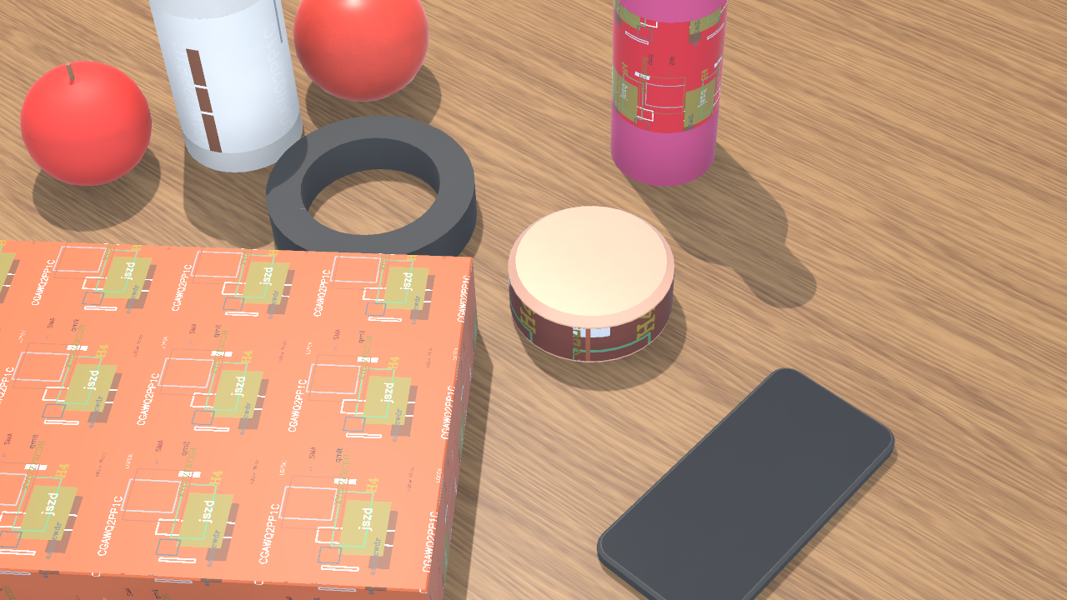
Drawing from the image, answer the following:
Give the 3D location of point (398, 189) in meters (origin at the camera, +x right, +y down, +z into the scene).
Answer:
(-0.076, -0.062, 0.885)

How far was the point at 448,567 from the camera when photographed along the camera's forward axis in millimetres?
718

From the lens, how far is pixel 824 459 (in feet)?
2.438

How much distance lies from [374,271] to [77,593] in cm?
20.7

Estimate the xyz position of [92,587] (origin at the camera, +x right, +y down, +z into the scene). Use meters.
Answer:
(-0.187, 0.122, 0.665)

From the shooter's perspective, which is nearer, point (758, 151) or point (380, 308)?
point (380, 308)

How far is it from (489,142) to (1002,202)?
0.290 m

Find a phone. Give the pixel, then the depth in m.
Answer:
(747, 494), 0.731 m

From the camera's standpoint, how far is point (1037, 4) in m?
0.983

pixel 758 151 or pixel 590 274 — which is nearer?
pixel 590 274

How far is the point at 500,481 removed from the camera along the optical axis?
749 millimetres

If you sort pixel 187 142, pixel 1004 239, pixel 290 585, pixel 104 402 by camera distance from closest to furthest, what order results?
pixel 290 585, pixel 104 402, pixel 1004 239, pixel 187 142

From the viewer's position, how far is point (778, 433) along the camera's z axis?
0.754 m

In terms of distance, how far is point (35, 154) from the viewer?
86.1 centimetres

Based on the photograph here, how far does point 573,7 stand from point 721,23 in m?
0.196

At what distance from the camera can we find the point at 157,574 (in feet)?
2.152

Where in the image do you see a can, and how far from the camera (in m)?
(591, 283), 0.786 m

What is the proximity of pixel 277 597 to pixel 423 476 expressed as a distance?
0.266ft

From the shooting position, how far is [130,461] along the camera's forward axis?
0.696 meters
